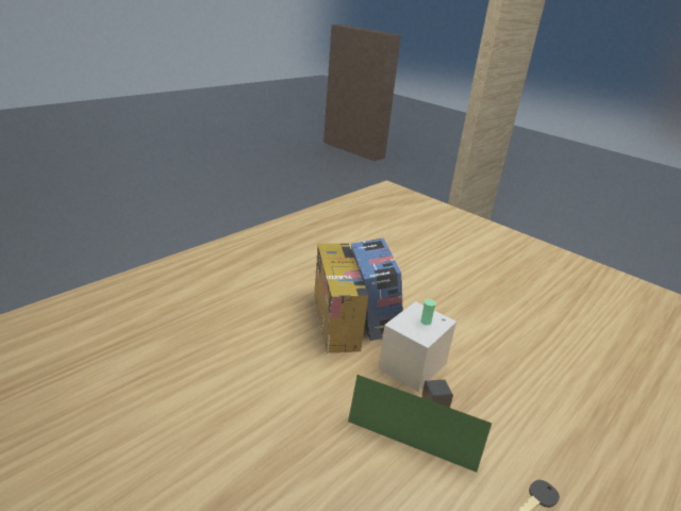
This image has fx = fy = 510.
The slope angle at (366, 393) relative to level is 79°.
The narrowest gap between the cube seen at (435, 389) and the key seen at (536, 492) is 4.4 in.
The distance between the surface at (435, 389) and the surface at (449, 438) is 2.7 in.
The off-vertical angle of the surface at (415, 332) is 90°.
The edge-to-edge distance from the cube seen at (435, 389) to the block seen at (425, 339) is 0.3 in.
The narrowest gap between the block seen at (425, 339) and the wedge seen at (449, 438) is 2.7 in.
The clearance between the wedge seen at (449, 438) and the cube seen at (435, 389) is 1.7 in.
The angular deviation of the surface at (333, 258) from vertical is 90°.
